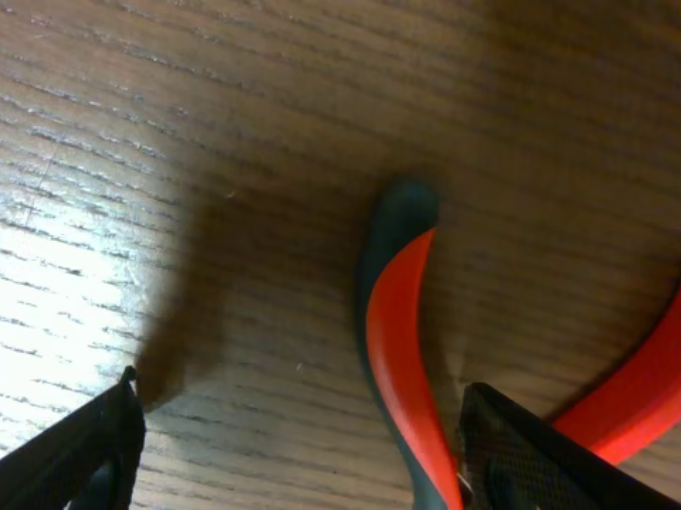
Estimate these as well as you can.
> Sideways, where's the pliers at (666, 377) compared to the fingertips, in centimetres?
Right by 8 centimetres.
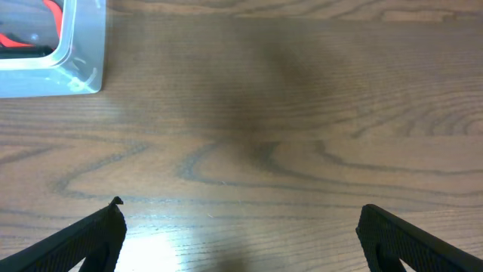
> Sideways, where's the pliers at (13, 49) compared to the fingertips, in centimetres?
Left by 27 centimetres.
